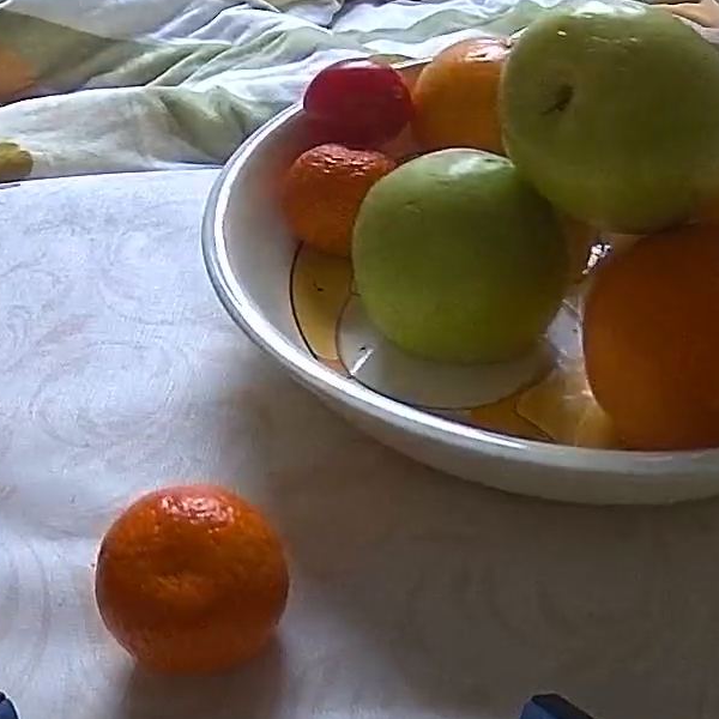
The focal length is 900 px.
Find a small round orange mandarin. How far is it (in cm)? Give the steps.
Position in the image: (193, 575)
Edges: (95, 579), (288, 579)
Span in pixels = 288 − 95 = 193 px
Real span ≈ 3.6 cm
Distance = focal length × real span ÷ span in pixels = 900 × 3.6 ÷ 193 = 16.8 cm
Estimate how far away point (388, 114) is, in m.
0.242
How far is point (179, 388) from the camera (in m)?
0.235
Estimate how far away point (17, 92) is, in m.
0.792
